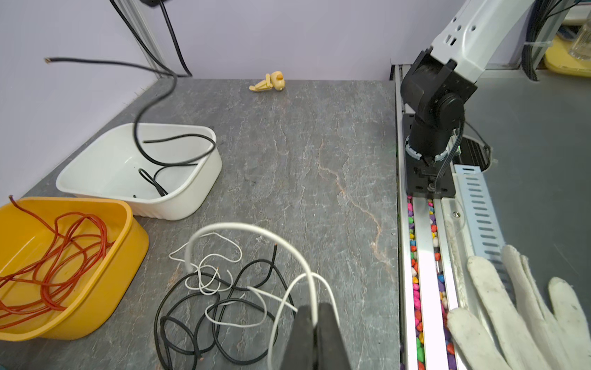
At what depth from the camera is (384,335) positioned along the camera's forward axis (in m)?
0.255

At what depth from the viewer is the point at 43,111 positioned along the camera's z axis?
1.821 ft

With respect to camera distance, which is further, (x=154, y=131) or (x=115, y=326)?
(x=154, y=131)

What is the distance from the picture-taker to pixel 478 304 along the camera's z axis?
0.844ft

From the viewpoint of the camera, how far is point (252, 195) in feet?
1.343

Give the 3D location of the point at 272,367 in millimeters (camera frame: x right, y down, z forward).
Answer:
(-24, 181, 255)

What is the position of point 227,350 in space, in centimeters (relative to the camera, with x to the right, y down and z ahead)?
(-7.5, 17.4, 27.3)

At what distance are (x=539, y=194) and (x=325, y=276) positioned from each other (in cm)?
33.6

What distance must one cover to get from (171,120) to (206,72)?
25.0 centimetres

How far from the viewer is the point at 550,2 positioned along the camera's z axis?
0.440m

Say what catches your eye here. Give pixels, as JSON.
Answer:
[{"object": "thin white cable", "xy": [238, 226]}]

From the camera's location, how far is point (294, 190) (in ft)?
1.320

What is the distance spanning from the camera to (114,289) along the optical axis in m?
0.310

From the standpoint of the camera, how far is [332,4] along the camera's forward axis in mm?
554

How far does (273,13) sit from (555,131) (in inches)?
25.22

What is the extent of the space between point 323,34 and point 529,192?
0.539 m

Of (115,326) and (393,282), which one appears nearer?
(393,282)

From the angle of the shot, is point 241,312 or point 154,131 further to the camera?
point 154,131
